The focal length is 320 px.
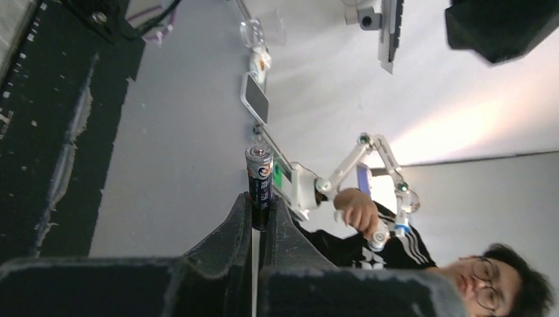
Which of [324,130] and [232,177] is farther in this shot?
[324,130]

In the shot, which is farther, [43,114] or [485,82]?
[485,82]

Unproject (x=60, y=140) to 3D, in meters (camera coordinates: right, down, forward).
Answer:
(-0.210, -0.017, 0.305)

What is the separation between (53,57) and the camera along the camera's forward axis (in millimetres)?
308

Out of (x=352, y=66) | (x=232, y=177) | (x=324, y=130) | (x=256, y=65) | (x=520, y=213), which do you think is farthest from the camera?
(x=520, y=213)

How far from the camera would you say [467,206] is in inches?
83.96

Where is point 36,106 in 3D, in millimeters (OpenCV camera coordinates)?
(-218, -46, 287)

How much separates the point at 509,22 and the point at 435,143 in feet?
5.76

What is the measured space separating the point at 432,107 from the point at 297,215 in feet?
2.54

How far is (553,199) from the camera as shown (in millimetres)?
2024

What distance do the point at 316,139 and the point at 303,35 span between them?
68.7cm

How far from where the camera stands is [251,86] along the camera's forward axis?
0.78 metres

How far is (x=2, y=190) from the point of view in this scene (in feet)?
0.83

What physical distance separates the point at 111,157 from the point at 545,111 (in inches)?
73.29

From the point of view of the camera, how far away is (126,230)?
1.210ft

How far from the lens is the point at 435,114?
1395 millimetres

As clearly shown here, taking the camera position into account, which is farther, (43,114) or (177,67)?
(177,67)

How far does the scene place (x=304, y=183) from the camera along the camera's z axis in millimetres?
1033

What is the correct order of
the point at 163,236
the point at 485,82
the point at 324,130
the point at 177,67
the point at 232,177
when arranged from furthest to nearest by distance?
the point at 324,130 → the point at 485,82 → the point at 232,177 → the point at 177,67 → the point at 163,236

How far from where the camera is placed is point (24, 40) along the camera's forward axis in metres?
0.28

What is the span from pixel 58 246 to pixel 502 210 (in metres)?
2.44

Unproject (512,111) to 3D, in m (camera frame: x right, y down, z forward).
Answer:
(1.069, -0.216, 1.476)

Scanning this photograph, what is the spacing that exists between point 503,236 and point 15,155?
2454mm
